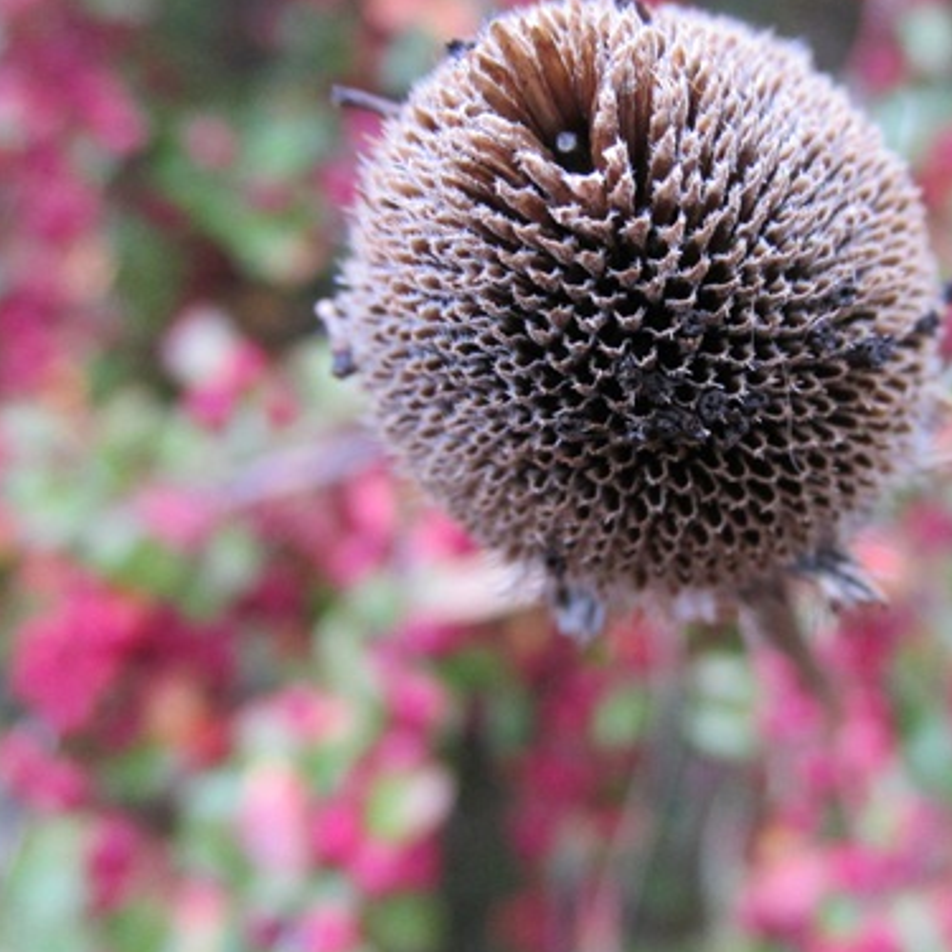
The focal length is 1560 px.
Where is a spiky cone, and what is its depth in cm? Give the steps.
Pixel: (646, 305)
Opposite edges: (463, 46), (849, 595)
Size in pixels = √((849 - 463)² + (595 - 46)²) = 671 px
Actual size ≈ 2.1 cm
Distance = focal length · actual size / size in pixels = 1560 · 2.1 / 671 = 4.9 cm
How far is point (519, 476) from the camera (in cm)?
5.0
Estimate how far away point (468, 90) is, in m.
0.048
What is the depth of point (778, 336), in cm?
4.9
